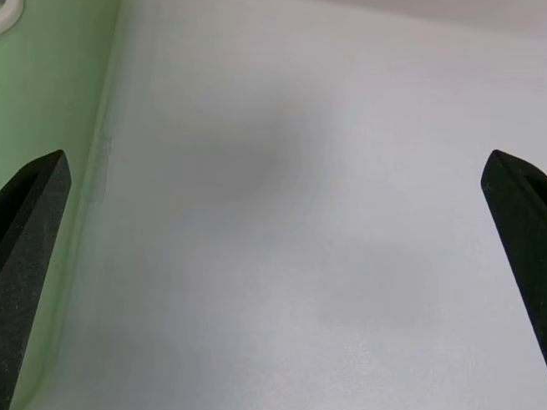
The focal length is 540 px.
What's the 3D distance pixel (467, 209) to pixel (242, 62)? Report lengths in centimeters. Answer in JSON.
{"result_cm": 12.9}

Could you estimate how far pixel (460, 293) is from the camera? Report lengths in centimeters. Answer in JSON.
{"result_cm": 26.3}

How far does pixel (242, 62) lie from the point of view of this shot? Report lengths in centimeters. Answer in JSON.
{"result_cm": 26.2}

Find the distance between pixel (485, 39) and pixel (331, 203). Report lengths in centimeters. Answer in JSON.
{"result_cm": 11.4}

camera to pixel (188, 178) distance pls
Report lengths in centimeters. Answer in JSON.
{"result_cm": 25.4}

If I'm looking through this camera, how far away is pixel (331, 203)? Report lengths in centimeters. Answer in JSON.
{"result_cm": 26.0}

Looking at this photo, what's the depth of pixel (485, 39)? Report lengths in centimeters. Answer in JSON.
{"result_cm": 27.6}

